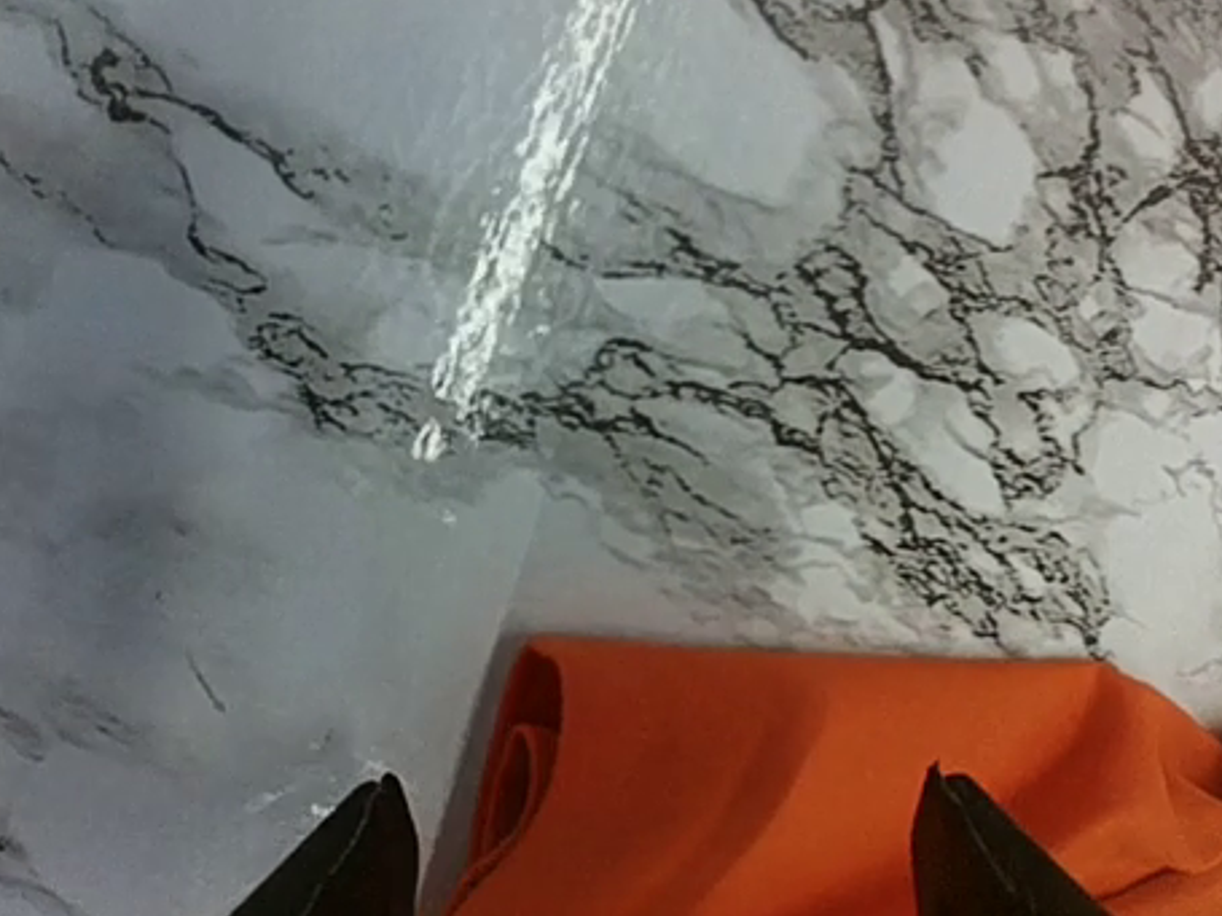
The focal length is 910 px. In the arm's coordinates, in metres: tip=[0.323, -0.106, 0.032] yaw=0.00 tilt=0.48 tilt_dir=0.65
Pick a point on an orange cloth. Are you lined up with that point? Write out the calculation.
Orange cloth: at (696, 812)
Where the gripper would land: (615, 758)
Error right in the picture ≈ 0.012 m
Error up in the picture ≈ -0.013 m
Picture right, in the arm's axes = (cos(yaw), sin(yaw)) = (cos(0.00), sin(0.00)) = (1.000, 0.000)
Picture up, in the arm's axes = (-sin(yaw), cos(yaw)) = (0.000, 1.000)
Move = error right * picture right + error up * picture up = 0.012 * (1.000, 0.000) + (-0.013) * (0.000, 1.000) = (0.012, -0.013) m
Goal = tip + move = (0.323, -0.106) + (0.012, -0.013) = (0.335, -0.119) m
Distance to move = sqrt(0.012^2 + (-0.013)^2) = 0.018 m
Lined up (within 0.02 m)? 0.018 < 0.02, so yes
